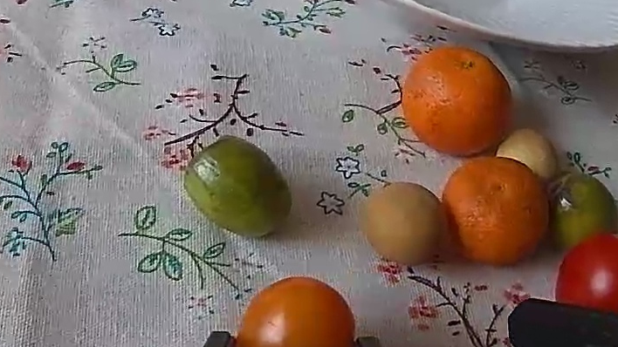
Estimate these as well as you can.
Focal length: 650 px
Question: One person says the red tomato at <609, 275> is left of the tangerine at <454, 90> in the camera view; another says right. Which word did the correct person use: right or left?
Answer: Right

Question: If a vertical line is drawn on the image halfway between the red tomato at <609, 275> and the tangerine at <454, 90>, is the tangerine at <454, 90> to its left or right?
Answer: Left

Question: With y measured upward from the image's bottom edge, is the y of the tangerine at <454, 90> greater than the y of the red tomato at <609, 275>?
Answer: Yes

